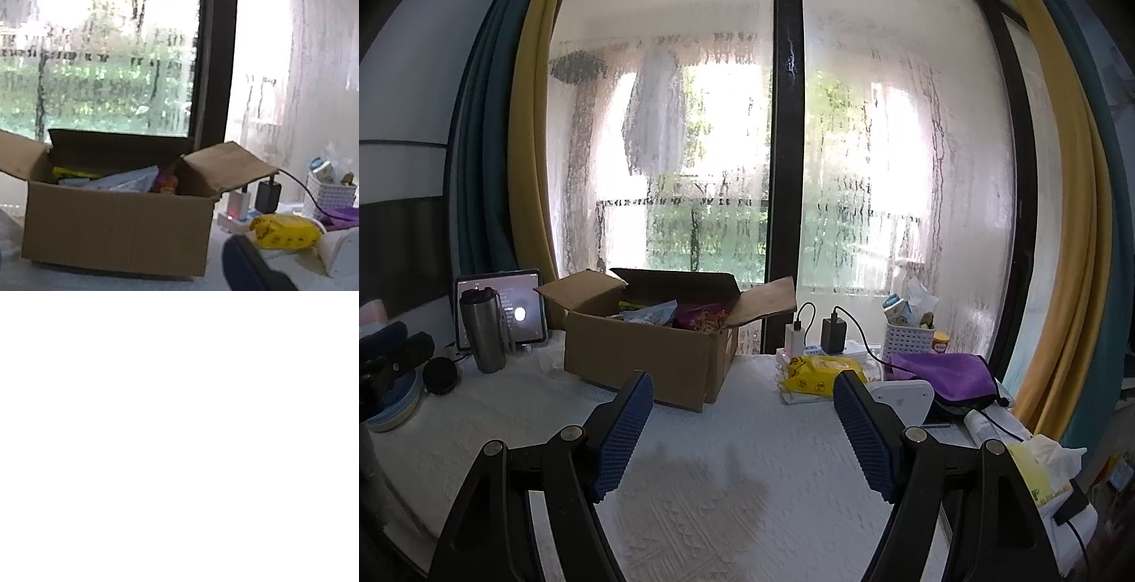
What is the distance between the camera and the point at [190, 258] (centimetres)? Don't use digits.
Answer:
Forty-five centimetres
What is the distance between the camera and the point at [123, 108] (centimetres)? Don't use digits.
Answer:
Seventy-three centimetres
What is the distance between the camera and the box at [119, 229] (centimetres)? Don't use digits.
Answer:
Forty-two centimetres
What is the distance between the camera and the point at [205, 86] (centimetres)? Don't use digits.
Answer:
Seventy-four centimetres
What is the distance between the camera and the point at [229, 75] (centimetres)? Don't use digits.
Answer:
Seventy-five centimetres
